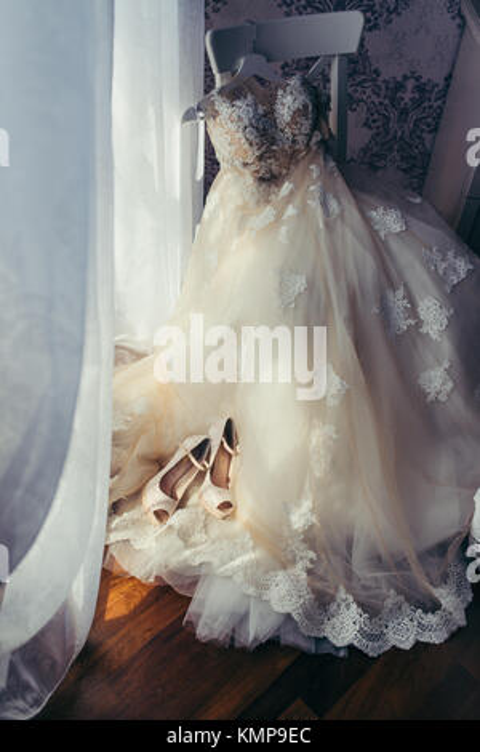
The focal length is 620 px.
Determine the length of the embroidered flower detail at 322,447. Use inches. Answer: 5.1 inches
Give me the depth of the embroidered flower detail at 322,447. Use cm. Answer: 147.8 centimetres
